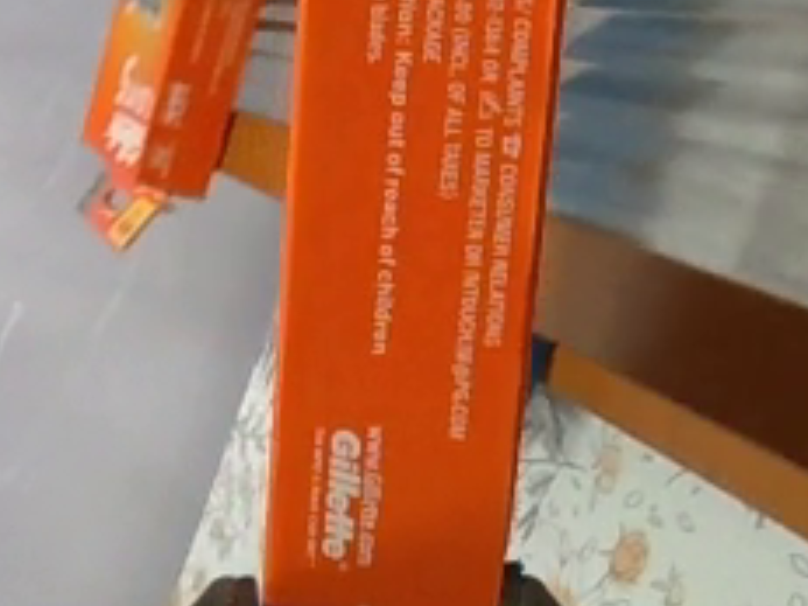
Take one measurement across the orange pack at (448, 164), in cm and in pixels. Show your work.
Real size ≈ 2.3 cm
Opposite edges: (293, 152), (544, 172)
Size in the image = √((544 - 293)² + (172 - 152)²) = 252 px
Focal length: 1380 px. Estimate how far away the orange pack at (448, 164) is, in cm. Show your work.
Depth = focal length · real size / size in the image = 1380 · 2.3 / 252 = 12.6 cm
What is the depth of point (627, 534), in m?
0.475
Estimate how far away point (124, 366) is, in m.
0.856
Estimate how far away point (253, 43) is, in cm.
42.3
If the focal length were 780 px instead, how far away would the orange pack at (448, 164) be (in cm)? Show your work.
Depth = focal length · real size / size in the image = 780 · 2.3 / 252 = 7.1 cm
